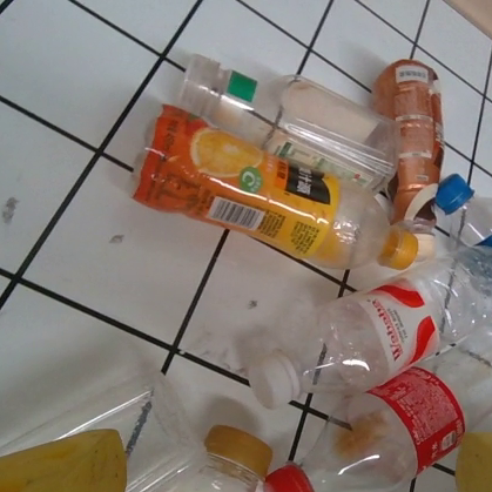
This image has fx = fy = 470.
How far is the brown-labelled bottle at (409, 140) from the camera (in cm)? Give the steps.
True span ≈ 13.2 cm
Endpoints: (403, 59), (415, 217)
Apparent span = sqrt((415 - 403)^2 + (217 - 59)^2) = 158 px
Distance from the camera = focal length * true span / apparent span = 470 * 13.2 / 158 = 39.3 cm
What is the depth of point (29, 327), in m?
0.262
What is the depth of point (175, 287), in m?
0.305
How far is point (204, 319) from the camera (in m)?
0.307
